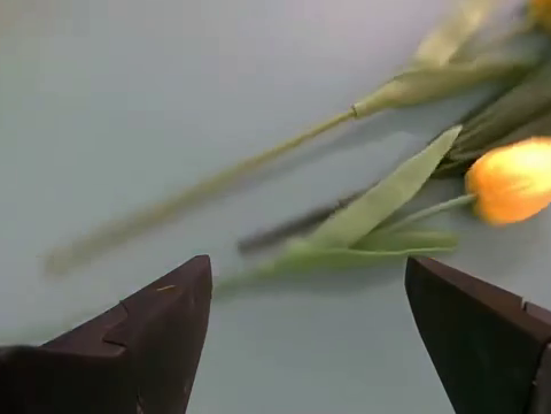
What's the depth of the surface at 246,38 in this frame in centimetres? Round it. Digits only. 21
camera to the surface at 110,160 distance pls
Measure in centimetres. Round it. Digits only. 20
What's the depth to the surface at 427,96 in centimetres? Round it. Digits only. 19
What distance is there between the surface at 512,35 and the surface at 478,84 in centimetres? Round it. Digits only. 3
